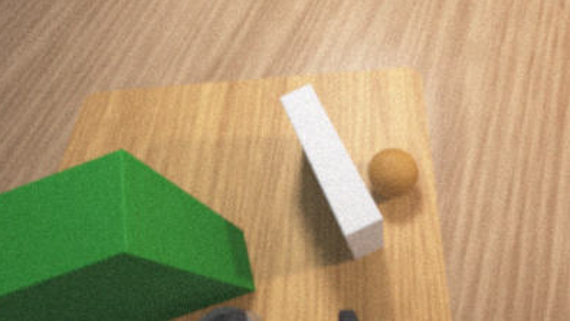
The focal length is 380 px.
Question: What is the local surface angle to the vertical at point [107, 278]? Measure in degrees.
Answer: 0 degrees

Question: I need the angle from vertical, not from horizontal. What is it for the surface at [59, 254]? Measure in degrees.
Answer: 90 degrees

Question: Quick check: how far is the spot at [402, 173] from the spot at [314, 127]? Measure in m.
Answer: 0.079 m

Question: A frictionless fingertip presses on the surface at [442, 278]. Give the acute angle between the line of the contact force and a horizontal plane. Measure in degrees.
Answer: 88 degrees

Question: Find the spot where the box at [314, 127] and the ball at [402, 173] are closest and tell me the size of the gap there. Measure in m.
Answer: 0.012 m

